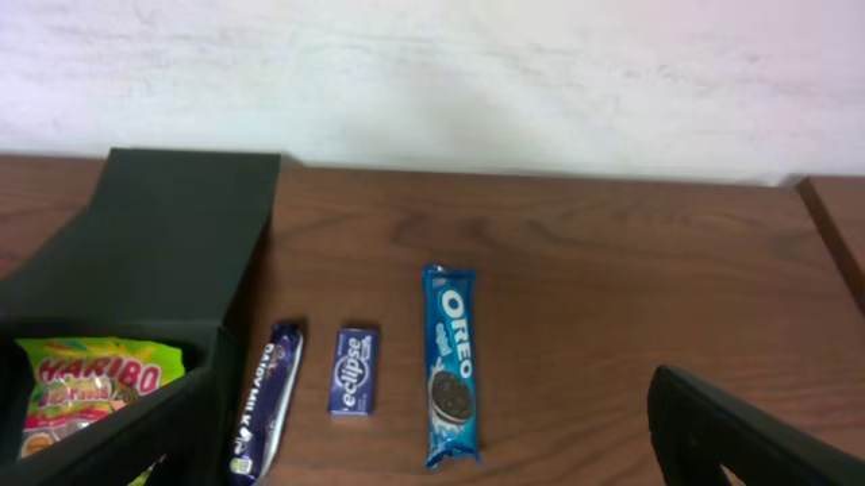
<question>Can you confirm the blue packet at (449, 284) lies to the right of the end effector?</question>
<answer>Yes</answer>
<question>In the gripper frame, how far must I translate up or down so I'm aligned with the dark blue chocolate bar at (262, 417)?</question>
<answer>Shift 23.0 centimeters down to line up.</answer>
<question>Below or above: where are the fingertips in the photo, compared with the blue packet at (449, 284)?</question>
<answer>The fingertips appear below the blue packet at (449, 284) in the photo.</answer>
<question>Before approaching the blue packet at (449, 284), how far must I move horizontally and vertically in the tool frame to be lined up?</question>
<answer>You'd move 1.9 centimeters to the right and 15.6 centimeters down.</answer>
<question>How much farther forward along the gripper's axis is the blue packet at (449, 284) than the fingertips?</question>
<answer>32.0 centimeters.</answer>
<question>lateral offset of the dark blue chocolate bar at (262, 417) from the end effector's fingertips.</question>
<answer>It's 14.7 centimeters to the left.</answer>
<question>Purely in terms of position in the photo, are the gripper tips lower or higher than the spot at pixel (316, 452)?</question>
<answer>In the photo, the gripper tips appear higher than the spot at pixel (316, 452).</answer>
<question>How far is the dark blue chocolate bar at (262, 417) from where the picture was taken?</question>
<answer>It's roughly 38.4 centimeters from the lens.</answer>
